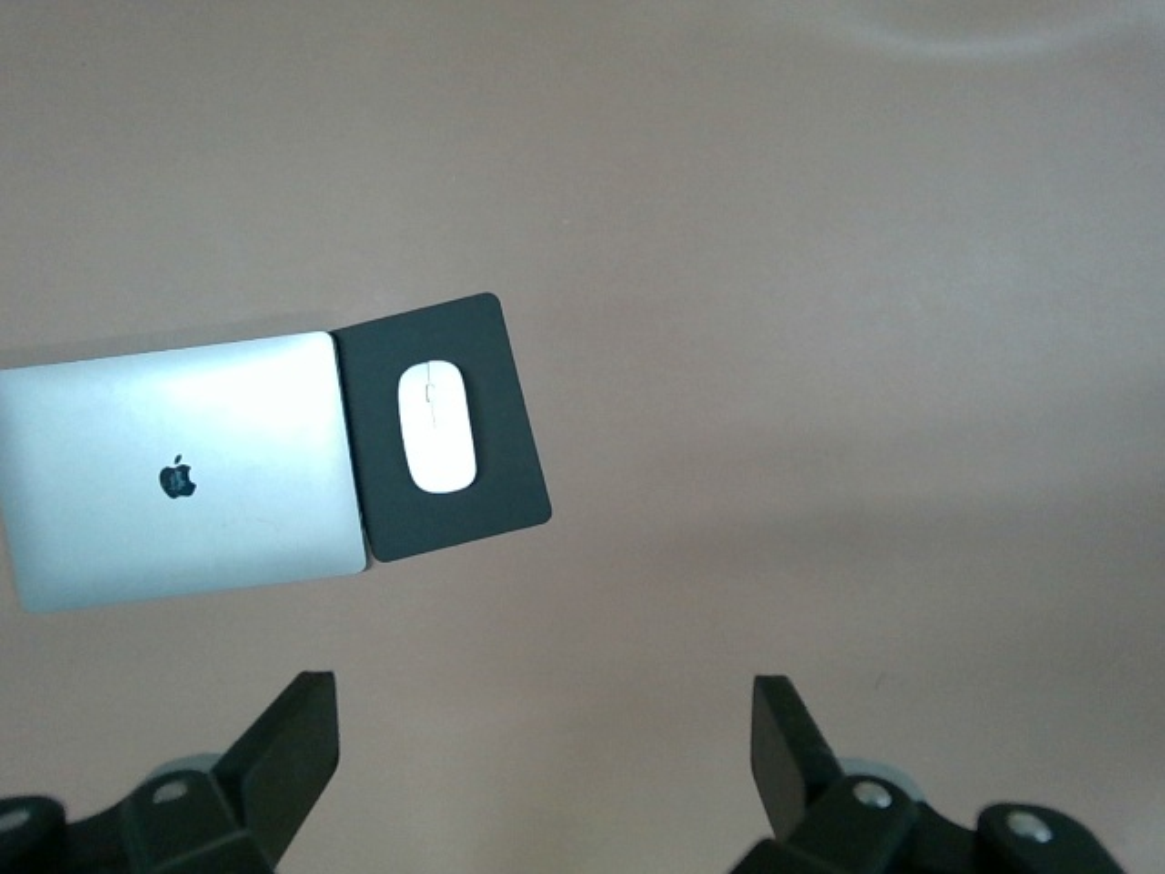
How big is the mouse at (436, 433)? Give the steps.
Real span ≈ 11.2 cm
Opposite edges: (425, 363), (446, 492)
Span in pixels = √((446 - 425)² + (492 - 363)²) = 131 px
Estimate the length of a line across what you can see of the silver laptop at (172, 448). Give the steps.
Real span ≈ 20.8 cm
Opposite edges: (161, 352), (190, 593)
Span in pixels = √((190 - 161)² + (593 - 352)²) = 243 px
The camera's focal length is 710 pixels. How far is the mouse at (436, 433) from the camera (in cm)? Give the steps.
Depth = focal length · real span / span in pixels = 710 · 11.2 / 131 = 60.7 cm
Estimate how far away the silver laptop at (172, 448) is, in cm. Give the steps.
Depth = focal length · real span / span in pixels = 710 · 20.8 / 243 = 60.8 cm
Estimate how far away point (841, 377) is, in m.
0.629
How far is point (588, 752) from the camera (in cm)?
64.4
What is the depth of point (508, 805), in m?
0.644
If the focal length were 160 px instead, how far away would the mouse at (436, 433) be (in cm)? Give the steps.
Depth = focal length · real span / span in pixels = 160 · 11.2 / 131 = 13.7 cm
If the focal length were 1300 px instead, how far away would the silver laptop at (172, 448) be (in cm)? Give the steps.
Depth = focal length · real span / span in pixels = 1300 · 20.8 / 243 = 111.3 cm
